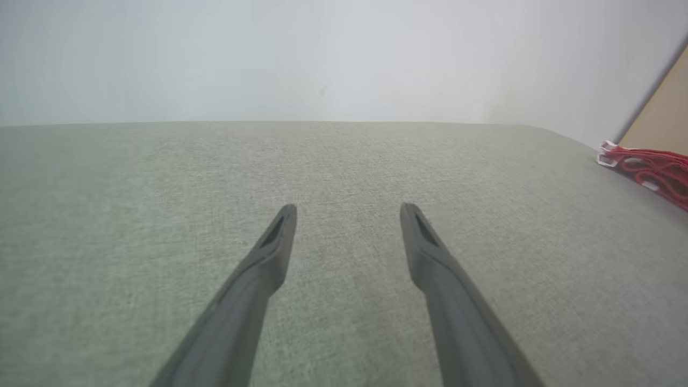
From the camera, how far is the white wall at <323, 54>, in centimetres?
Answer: 43.2cm, roughly.
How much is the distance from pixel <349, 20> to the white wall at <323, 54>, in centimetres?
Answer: Estimated: 6.7cm.
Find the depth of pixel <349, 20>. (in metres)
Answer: 0.416m.
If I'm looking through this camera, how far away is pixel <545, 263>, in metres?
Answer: Roughly 0.162m.
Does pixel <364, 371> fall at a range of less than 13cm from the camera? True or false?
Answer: true
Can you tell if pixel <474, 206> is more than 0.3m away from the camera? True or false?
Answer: false
